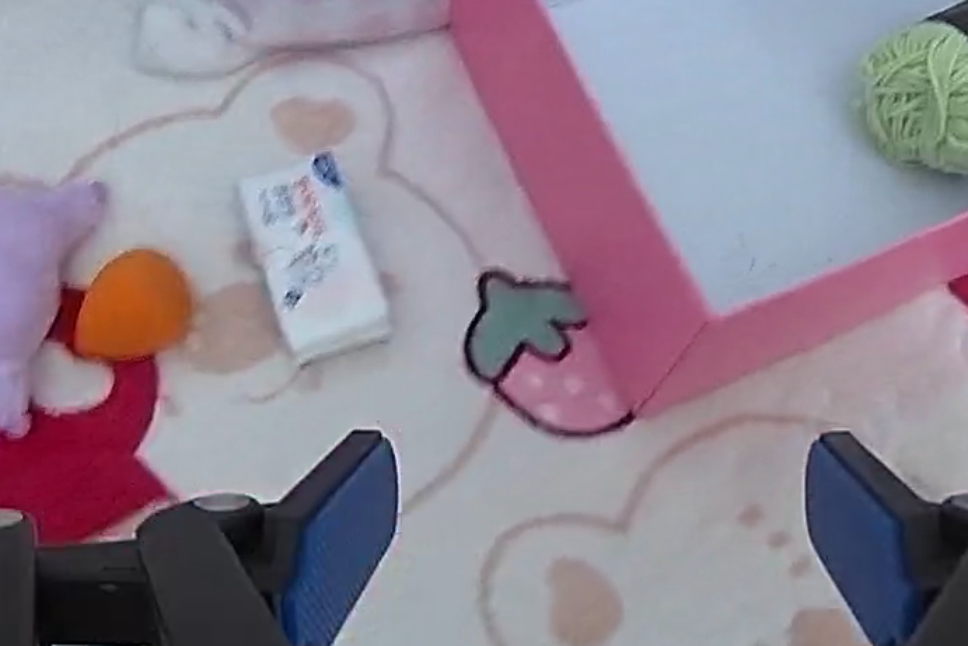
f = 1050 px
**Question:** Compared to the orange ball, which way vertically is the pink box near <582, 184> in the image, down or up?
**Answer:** up

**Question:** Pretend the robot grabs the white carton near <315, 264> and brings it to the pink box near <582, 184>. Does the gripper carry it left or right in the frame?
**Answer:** right

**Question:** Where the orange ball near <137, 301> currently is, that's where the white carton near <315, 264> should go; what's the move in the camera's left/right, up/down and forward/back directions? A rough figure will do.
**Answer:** 65mm to the left, 14mm down and 32mm back

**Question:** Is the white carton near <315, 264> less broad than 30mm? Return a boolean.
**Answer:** false

